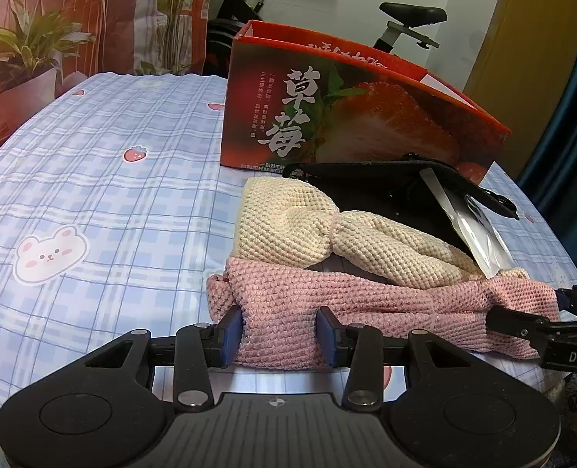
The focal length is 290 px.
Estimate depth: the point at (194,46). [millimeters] Around 783 mm.
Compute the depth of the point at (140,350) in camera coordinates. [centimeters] Around 7.4 cm.
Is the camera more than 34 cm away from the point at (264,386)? No.
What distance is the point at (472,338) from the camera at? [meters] Around 0.170 m.
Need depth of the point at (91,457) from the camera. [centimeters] Around 3.1 cm.
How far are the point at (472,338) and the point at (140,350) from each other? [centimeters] Around 20.9 cm.
